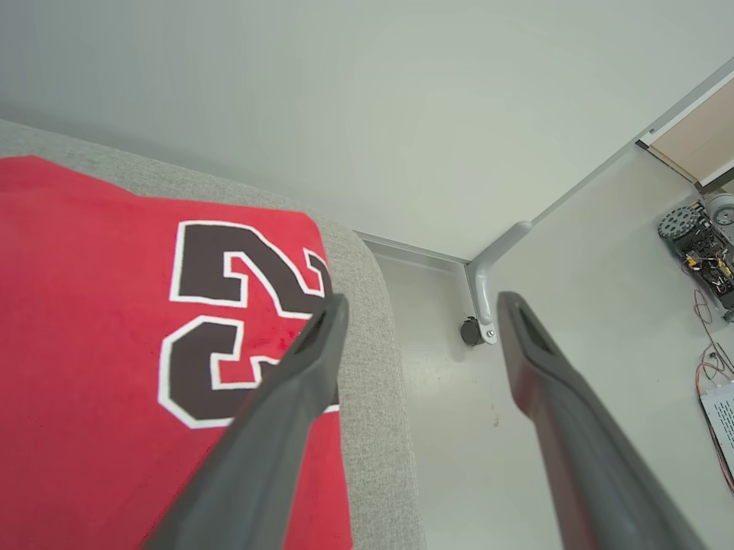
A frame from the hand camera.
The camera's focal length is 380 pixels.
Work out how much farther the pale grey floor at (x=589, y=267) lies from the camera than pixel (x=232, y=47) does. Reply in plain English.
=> by 34.3 inches
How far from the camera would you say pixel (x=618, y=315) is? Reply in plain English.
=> Around 49.6 inches.
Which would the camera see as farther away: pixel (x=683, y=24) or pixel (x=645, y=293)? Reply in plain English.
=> Pixel (x=645, y=293) is more distant.
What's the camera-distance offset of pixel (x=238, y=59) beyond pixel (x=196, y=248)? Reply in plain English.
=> Looks like 10.5 inches.
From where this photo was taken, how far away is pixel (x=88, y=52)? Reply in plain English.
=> I'd say 16.8 inches.
